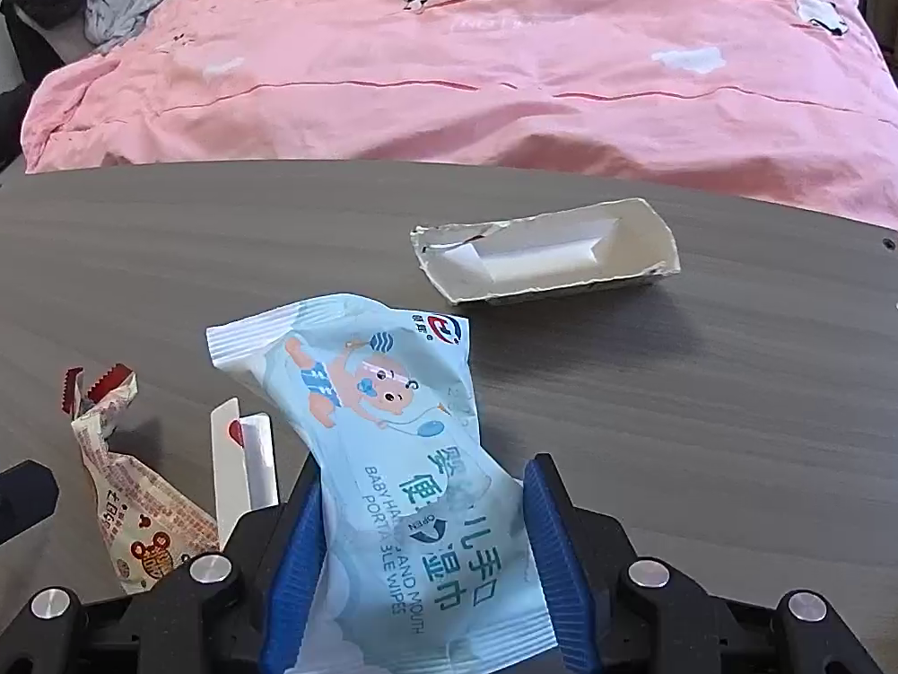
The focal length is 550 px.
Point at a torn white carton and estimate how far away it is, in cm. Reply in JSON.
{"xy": [545, 260], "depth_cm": 18.0}
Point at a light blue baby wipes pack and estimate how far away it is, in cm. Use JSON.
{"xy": [376, 445], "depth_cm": 11.5}
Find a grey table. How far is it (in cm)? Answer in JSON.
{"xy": [655, 408], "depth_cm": 17.0}
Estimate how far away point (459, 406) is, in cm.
12.8
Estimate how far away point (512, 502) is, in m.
0.115
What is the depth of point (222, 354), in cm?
13.5
